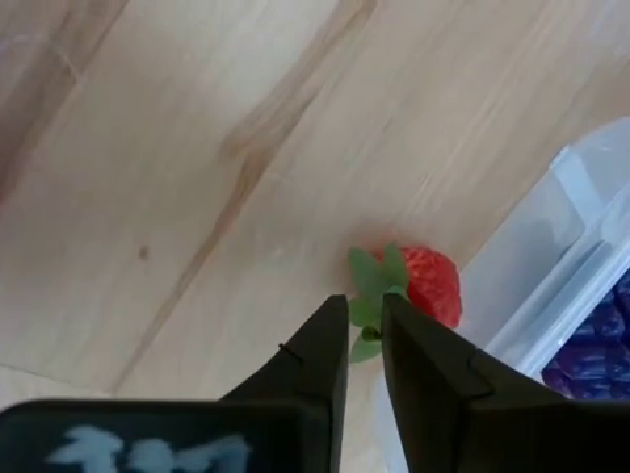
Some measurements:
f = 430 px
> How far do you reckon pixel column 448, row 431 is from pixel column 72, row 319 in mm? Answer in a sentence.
Between pixel column 448, row 431 and pixel column 72, row 319, the distance is 96 millimeters.
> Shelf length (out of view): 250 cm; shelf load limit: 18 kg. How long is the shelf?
The shelf is 250 cm long.
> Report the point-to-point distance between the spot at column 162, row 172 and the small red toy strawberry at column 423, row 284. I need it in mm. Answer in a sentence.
The spot at column 162, row 172 and the small red toy strawberry at column 423, row 284 sit about 79 millimeters from each other.
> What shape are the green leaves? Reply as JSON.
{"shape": "oval"}
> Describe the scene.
A black gripper reaches in from the bottom of the view, with its fingers near a red strawberry with green leaves on a light wooden surface. To the right is a translucent whitish plastic container, with something dark purple and bumpy at the edge of the view.
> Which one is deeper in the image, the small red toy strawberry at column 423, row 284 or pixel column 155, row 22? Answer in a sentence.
As for pixel column 155, row 22 and the small red toy strawberry at column 423, row 284, the farther away is the small red toy strawberry at column 423, row 284.
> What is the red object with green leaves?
It looks like a strawberry, possibly a toy one.
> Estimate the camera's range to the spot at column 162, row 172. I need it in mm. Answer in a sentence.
Along the camera's viewing axis, the spot at column 162, row 172 is 106 millimeters out.
